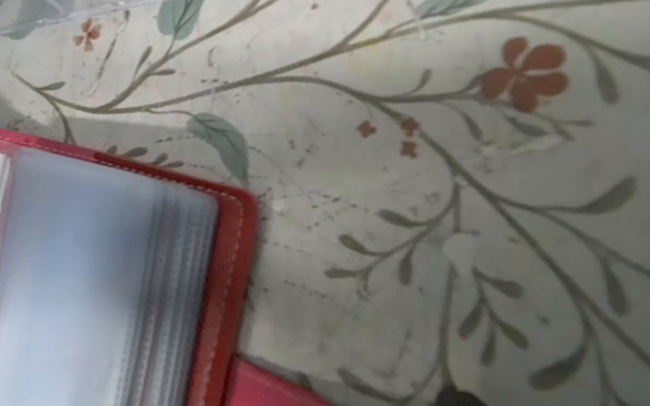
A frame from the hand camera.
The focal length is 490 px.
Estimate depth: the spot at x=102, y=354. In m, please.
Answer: 0.120 metres
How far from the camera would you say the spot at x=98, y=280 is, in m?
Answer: 0.121 metres
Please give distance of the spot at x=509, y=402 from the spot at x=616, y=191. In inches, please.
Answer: 1.8 inches
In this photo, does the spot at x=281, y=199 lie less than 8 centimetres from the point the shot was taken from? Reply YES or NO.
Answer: NO
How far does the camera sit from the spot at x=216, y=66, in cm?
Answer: 13.6 centimetres
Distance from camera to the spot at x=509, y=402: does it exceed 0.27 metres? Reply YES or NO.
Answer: NO
